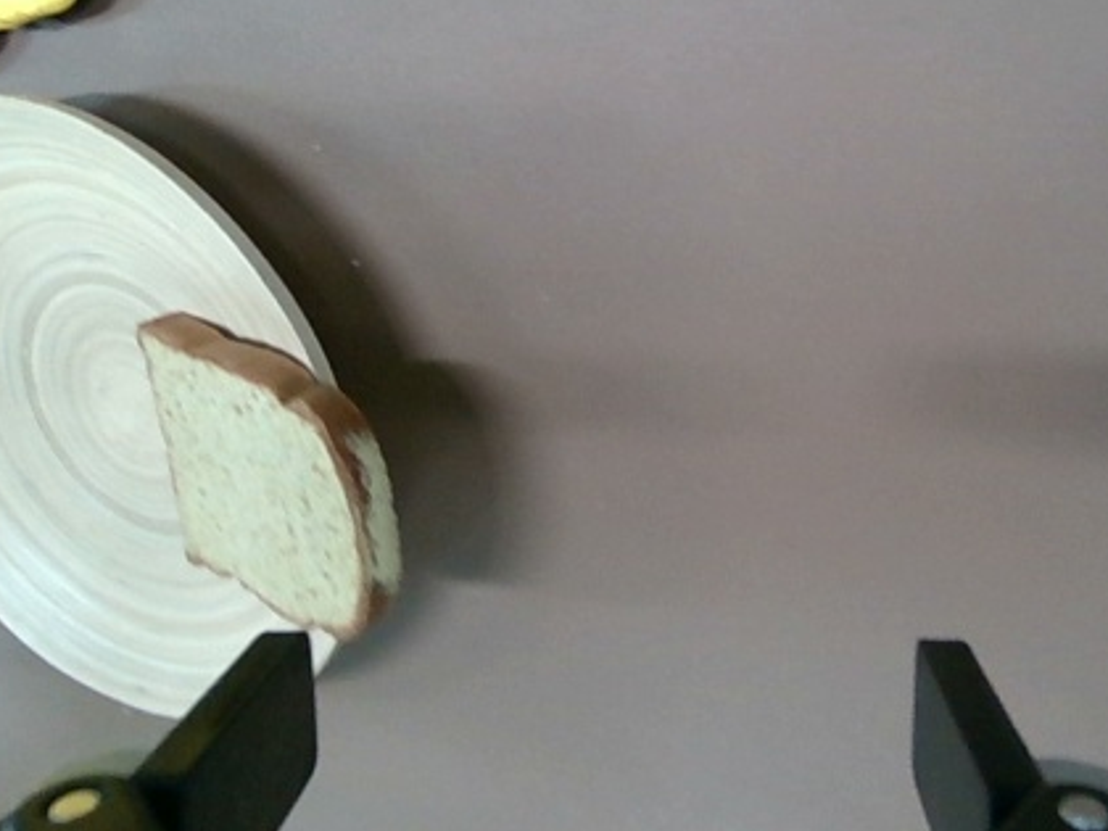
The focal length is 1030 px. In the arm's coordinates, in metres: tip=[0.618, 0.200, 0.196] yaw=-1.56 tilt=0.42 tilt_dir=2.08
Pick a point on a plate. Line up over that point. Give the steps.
Plate: pixel (11, 230)
Where the gripper would land: (869, 297)
Gap right in the image ≈ -0.373 m
Gap up in the image ≈ -0.002 m
Image right, in the arm's axes = (cos(yaw), sin(yaw)) = (cos(-1.56), sin(-1.56)) = (0.011, -1.000)
Image up, in the arm's axes = (-sin(yaw), cos(yaw)) = (1.000, 0.011)
Move = gap right * image right + gap up * image up = -0.373 * (0.011, -1.000) + (-0.002) * (1.000, 0.011) = (-0.006, 0.373) m
Target = tip + move = (0.618, 0.200) + (-0.006, 0.373) = (0.612, 0.573) m
Length of the move = sqrt((-0.006)^2 + 0.373^2) = 0.373 m
Lined up before moving (within 0.02 m)? 0.373 >= 0.02, so no
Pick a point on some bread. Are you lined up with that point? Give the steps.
Bread: pixel (280, 484)
Where the gripper would land: (869, 297)
Gap right in the image ≈ -0.203 m
Gap up in the image ≈ -0.076 m
Image right, in the arm's axes = (cos(yaw), sin(yaw)) = (cos(-1.56), sin(-1.56)) = (0.011, -1.000)
Image up, in the arm's axes = (-sin(yaw), cos(yaw)) = (1.000, 0.011)
Move = gap right * image right + gap up * image up = -0.203 * (0.011, -1.000) + (-0.076) * (1.000, 0.011) = (-0.078, 0.202) m
Target = tip + move = (0.618, 0.200) + (-0.078, 0.202) = (0.540, 0.402) m
Length of the move = sqrt((-0.078)^2 + 0.202^2) = 0.217 m
Lined up (within 0.02 m)? 0.217 >= 0.02, so no
